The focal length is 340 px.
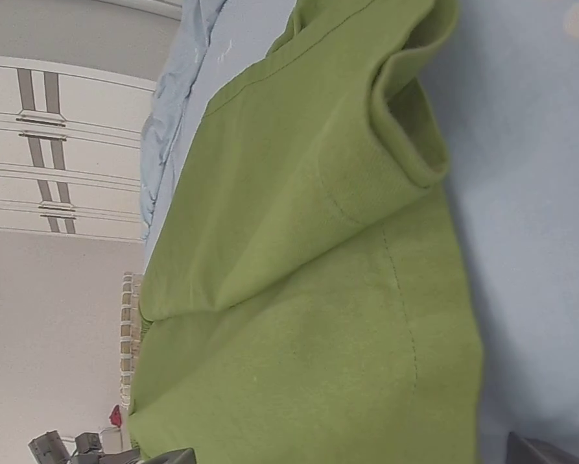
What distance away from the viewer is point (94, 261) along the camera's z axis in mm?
2555

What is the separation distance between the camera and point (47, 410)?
229.6 centimetres

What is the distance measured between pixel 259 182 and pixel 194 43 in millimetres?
626

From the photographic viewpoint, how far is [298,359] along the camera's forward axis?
0.381 ft

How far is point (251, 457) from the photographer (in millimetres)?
134

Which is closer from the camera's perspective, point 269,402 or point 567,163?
point 567,163

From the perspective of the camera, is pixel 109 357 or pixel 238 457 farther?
pixel 109 357

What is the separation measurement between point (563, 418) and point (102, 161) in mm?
2047

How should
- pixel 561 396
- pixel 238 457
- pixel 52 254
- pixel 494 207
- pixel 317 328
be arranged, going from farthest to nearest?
pixel 52 254, pixel 238 457, pixel 317 328, pixel 494 207, pixel 561 396

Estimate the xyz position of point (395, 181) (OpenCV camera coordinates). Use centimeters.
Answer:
(2.6, -1.3, 8.2)

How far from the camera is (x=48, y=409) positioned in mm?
2309

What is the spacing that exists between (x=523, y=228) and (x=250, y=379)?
0.397ft

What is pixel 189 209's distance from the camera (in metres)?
0.243

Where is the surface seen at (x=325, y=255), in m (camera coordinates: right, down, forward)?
(0.012, 0.008, 0.119)

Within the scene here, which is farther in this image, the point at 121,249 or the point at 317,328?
the point at 121,249

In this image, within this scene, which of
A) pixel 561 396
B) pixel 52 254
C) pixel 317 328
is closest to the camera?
pixel 561 396

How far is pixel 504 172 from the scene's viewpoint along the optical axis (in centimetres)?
7.2

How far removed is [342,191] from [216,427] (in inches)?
5.80

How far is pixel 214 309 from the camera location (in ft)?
0.646

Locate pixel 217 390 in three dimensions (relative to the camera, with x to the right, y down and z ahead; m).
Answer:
(-0.039, 0.080, 0.162)

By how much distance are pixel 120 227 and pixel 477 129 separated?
262.6cm

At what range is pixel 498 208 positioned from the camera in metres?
0.072

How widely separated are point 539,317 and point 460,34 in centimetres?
8.7
